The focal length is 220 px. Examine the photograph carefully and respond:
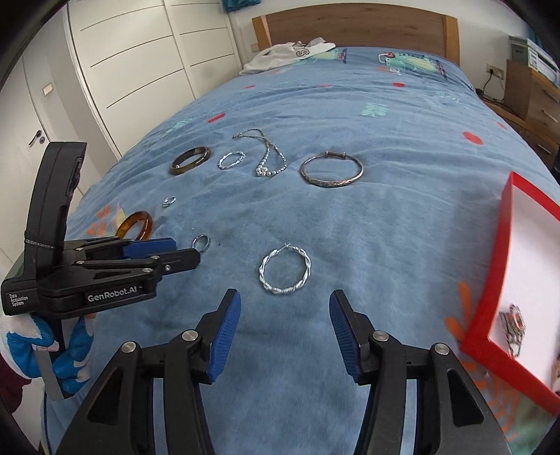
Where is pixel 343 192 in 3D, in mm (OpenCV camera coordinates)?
(56, -44, 197)

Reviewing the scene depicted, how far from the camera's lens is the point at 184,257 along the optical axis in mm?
166

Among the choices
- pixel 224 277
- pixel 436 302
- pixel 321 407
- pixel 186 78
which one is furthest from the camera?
pixel 186 78

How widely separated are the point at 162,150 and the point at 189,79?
122.3 centimetres

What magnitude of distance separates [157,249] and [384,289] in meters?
0.206

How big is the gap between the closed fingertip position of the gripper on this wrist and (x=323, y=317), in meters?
0.027

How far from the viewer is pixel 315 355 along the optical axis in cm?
11.7

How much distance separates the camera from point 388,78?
21.22 inches

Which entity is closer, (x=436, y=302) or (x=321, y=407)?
(x=321, y=407)

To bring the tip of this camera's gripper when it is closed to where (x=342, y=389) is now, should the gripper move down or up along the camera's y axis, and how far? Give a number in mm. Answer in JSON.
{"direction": "down", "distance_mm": 51}

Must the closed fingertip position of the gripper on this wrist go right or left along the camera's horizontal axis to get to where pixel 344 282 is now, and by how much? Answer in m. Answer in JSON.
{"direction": "right", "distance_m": 0.039}

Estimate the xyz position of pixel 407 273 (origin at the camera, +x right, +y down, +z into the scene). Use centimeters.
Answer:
(8.7, 2.5, 13.4)

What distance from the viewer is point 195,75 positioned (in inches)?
44.13

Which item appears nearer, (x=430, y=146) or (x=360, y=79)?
(x=430, y=146)

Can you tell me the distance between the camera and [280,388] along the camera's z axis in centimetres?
10.9

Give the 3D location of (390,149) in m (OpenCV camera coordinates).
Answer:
(0.133, -0.113, 0.234)

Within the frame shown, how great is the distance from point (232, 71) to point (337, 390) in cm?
211.7

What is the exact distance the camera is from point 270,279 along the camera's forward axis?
0.517 ft

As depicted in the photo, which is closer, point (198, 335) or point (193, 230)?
point (198, 335)

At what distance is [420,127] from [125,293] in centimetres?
42.3

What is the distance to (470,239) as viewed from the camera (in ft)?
0.455

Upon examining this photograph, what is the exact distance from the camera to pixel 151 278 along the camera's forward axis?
0.111m

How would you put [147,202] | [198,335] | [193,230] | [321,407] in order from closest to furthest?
[198,335], [321,407], [193,230], [147,202]

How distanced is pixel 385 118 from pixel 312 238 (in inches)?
11.39

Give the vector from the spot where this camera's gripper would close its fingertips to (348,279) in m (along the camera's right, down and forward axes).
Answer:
(0.042, -0.009, 0.013)

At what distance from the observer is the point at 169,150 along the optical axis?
36.2 centimetres

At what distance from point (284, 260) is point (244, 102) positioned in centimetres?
50.3
